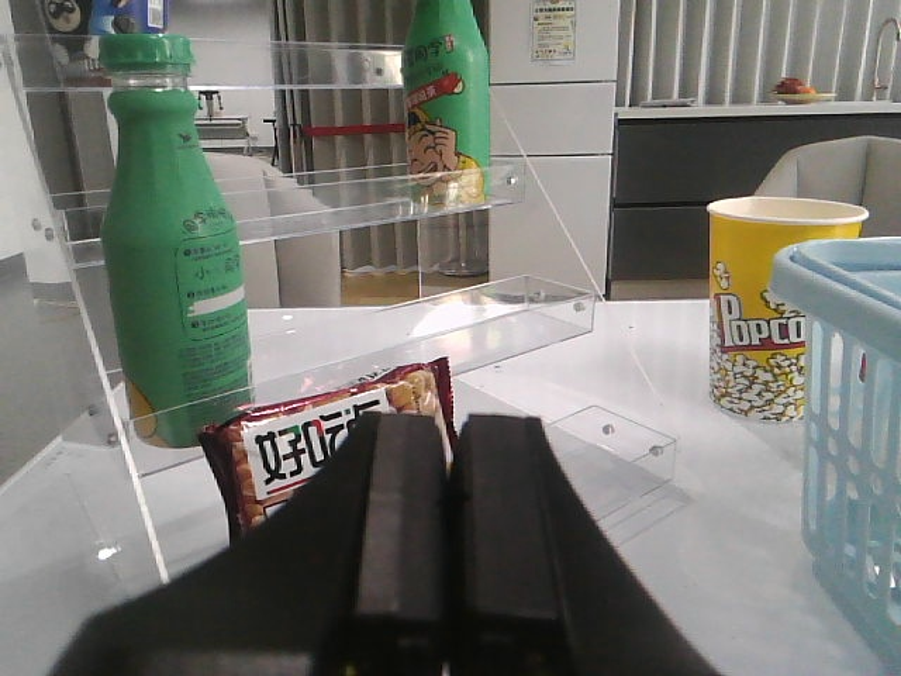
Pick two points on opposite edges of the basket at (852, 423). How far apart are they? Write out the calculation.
Actual size ≈ 20.1 cm
Opposite edges: (835, 240), (835, 599)
Size in the image = 599 - 240 = 359 px
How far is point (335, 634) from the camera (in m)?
0.063
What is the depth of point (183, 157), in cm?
34.0
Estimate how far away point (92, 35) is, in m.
0.430
